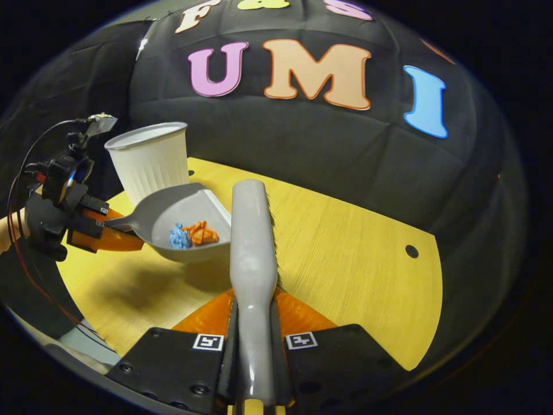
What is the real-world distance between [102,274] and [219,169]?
1.998ft

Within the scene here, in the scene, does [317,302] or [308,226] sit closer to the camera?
[317,302]

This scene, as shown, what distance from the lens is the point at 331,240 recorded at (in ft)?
1.47

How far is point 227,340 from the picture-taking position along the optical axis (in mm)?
66

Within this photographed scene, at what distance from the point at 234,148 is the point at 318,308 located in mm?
659

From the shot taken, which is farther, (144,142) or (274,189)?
(274,189)

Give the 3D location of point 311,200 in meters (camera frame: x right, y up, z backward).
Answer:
(0.114, 0.024, -0.589)

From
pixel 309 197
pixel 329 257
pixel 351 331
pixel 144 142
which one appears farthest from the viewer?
pixel 309 197

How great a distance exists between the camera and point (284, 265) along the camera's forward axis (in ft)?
1.22

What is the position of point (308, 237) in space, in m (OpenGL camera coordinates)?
(0.081, -0.083, -0.451)

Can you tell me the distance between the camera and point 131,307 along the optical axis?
0.21 m

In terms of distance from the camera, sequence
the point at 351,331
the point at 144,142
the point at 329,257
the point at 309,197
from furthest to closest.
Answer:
the point at 309,197 > the point at 329,257 > the point at 144,142 > the point at 351,331

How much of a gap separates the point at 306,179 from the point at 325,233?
0.27m

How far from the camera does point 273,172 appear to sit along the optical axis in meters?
0.68

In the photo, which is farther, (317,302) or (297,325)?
(317,302)

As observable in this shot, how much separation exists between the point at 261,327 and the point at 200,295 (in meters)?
0.26

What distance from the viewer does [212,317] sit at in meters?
0.09

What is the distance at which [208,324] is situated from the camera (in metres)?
0.08

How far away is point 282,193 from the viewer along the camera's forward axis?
60.7cm

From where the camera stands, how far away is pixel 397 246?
444mm

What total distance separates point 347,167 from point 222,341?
2.014 ft

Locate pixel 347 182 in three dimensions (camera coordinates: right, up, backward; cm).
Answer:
(24.5, 9.8, -59.8)
